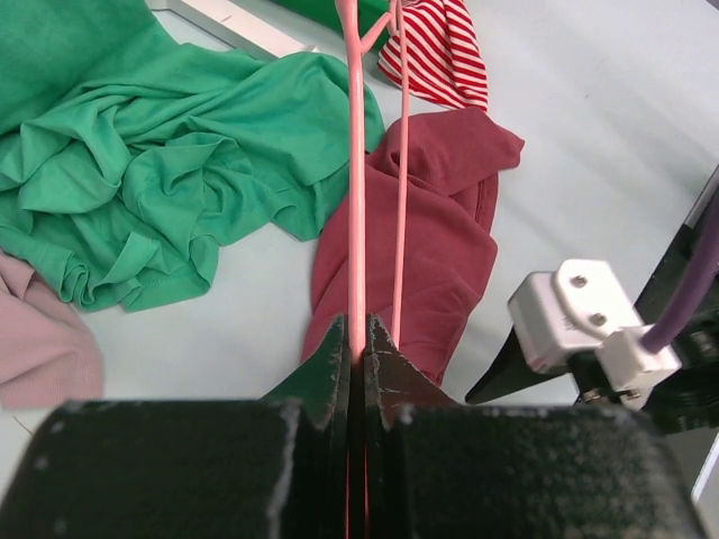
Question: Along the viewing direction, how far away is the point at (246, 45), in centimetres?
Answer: Close to 41.2 centimetres.

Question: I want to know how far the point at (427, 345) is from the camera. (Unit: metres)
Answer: 0.330 metres, roughly.

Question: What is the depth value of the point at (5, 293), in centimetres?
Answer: About 29.6 centimetres from the camera.

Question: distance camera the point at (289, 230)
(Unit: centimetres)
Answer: Maybe 37.5 centimetres.

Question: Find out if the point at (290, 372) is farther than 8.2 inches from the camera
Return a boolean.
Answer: true

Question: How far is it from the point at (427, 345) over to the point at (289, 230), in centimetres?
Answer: roughly 15.1 centimetres

